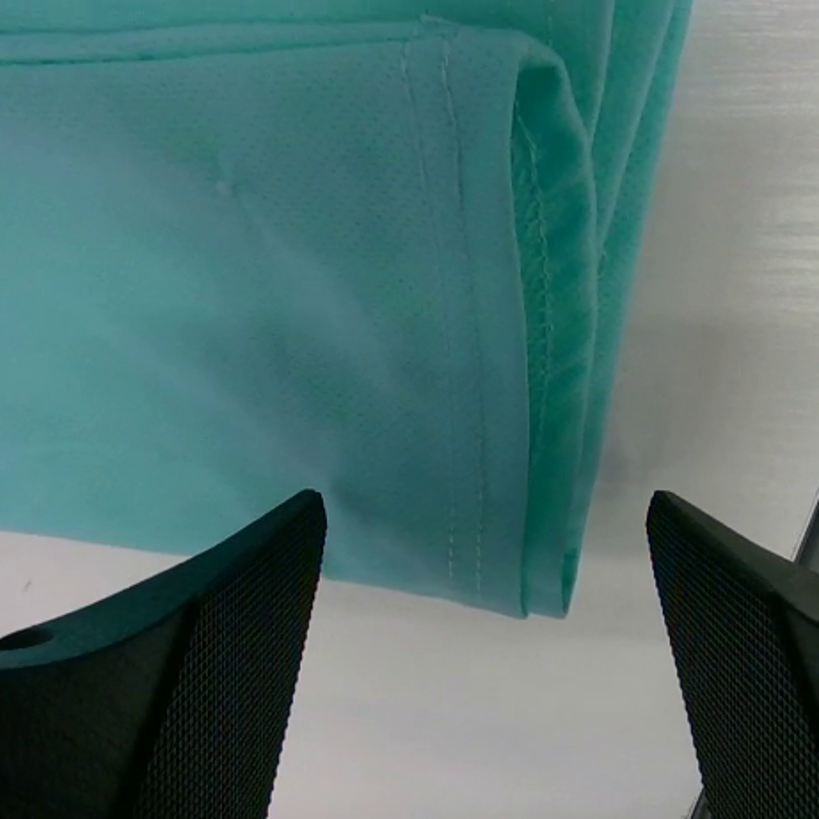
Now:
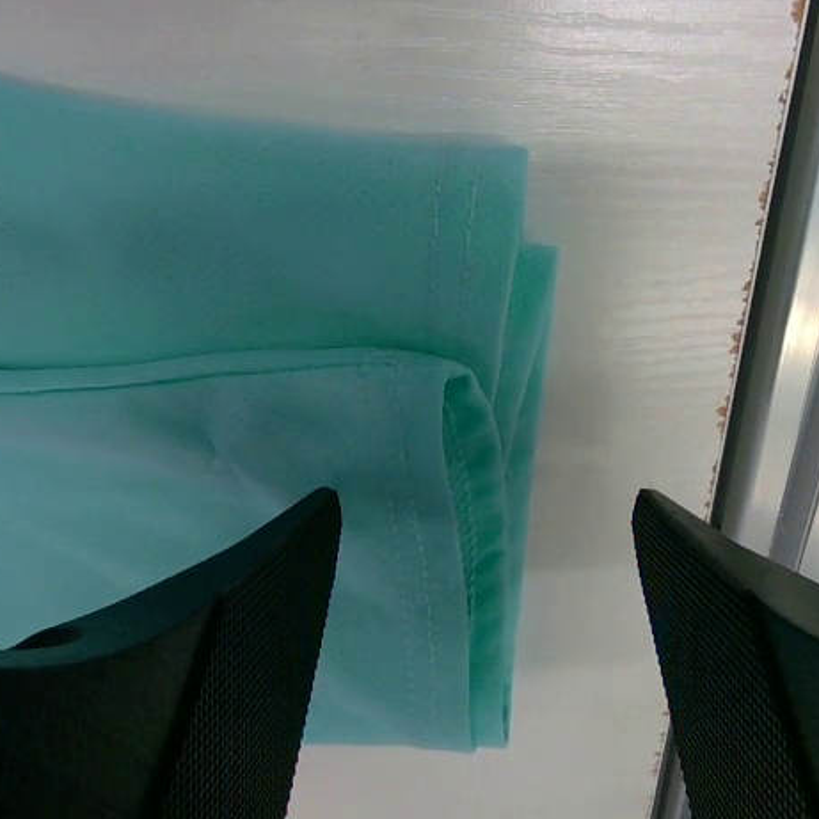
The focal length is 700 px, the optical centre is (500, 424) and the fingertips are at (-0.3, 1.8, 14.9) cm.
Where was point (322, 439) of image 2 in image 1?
[355, 164]
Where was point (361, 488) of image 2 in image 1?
[403, 246]
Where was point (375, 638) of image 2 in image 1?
[413, 459]
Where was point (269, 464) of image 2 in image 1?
[288, 202]
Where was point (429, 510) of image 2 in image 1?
[488, 283]
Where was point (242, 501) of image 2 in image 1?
[258, 257]
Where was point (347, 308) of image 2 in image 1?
out of view
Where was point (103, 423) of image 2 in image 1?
[78, 115]
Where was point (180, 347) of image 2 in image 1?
[191, 11]
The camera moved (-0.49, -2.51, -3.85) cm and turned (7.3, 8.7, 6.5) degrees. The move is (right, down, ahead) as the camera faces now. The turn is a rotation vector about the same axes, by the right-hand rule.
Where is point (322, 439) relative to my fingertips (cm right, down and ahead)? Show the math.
Match in image 1: (355, 164)
Lens distortion: small
With the camera's turn undone = (355, 164) rotated by (-7.3, -8.7, -6.5) degrees = (223, 276)
Parallax in y = 276 − 439 = -163 px
Pixels from centre = 276 − 424 = -148 px
Depth = (focal length × move down − pixels from centre × move ahead) ÷ parallax = (700 × (-2.51) − (-148) × (-3.85)) ÷ (-163) = (-1757 − 569.8) ÷ (-163) = -2326.8 ÷ (-163) = 14.3 cm
Right of the camera = (x − centre x) × depth ÷ focal length = (322 − 500) × 14.3 ÷ 700 = -3.6 cm
Down from the camera = (y − centre y) × depth ÷ focal length = (439 − 424) × 14.3 ÷ 700 = 0.3 cm
From the fingertips = (right, down, depth) − fingertips = (-3.6, 0.3, 14.3) − (-0.3, 1.8, 14.9) = (-3.3, -1.5, -0.6) cm
Would the fingertips close on that exact spot? maybe
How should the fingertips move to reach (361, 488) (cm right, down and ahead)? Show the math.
Match in image 1: (403, 246)
Lens distortion: small
With the camera's turn undone = (403, 246) rotated by (-7.3, -8.7, -6.5) degrees = (280, 352)
Parallax in y = 352 − 488 = -136 px
Pixels from centre = 352 − 424 = -72 px
Depth = (focal length × move down − pixels from centre × move ahead) ÷ parallax = (700 × (-2.51) − (-72) × (-3.85)) ÷ (-136) = (-1757 − 277.2) ÷ (-136) = -2034.2 ÷ (-136) = 15.0 cm
Right of the camera = (x − centre x) × depth ÷ focal length = (361 − 500) × 15.0 ÷ 700 = -3.0 cm
Down from the camera = (y − centre y) × depth ÷ focal length = (488 − 424) × 15.0 ÷ 700 = 1.4 cm
From the fingertips = (right, down, depth) − fingertips = (-3.0, 1.4, 15.0) − (-0.3, 1.8, 14.9) = (-2.7, -0.4, 0.1) cm
Would the fingertips close on that exact spot? maybe
